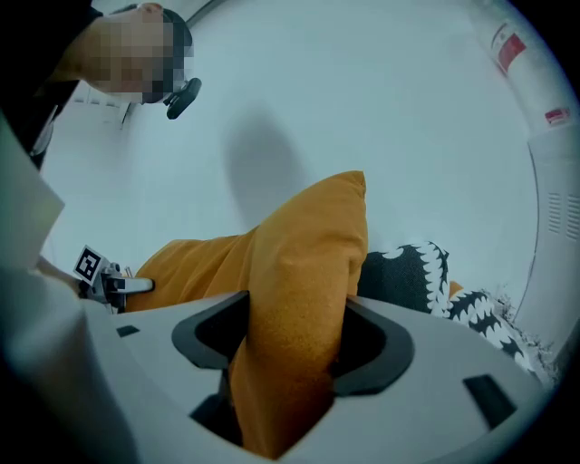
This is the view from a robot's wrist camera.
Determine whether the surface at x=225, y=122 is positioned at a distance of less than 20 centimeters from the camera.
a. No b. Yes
a. No
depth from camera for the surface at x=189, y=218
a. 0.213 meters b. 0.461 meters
b. 0.461 meters
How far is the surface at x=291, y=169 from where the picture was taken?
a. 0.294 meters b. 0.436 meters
a. 0.294 meters
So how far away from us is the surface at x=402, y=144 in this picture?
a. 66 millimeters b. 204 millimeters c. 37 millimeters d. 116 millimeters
b. 204 millimeters
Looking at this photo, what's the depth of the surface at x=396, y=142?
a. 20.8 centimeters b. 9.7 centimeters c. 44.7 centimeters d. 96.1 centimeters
a. 20.8 centimeters
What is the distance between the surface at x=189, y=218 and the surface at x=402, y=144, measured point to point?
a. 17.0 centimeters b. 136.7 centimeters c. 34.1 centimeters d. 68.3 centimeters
d. 68.3 centimeters
